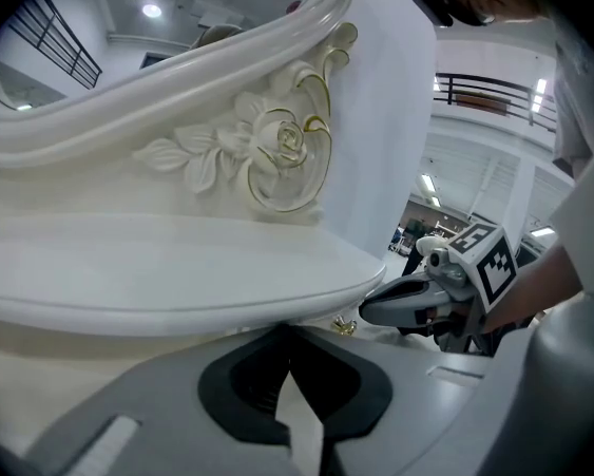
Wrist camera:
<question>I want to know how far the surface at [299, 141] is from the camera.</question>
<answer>6.6 inches</answer>
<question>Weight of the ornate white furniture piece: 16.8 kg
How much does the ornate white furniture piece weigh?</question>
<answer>The ornate white furniture piece weighs 16.8 kg.</answer>
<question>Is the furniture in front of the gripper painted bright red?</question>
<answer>No, it's white.</answer>
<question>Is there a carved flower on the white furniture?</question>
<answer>Yes, a carved rose with leaves decorates it.</answer>
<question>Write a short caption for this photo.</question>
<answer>Grippers beside ornate white furniture</answer>
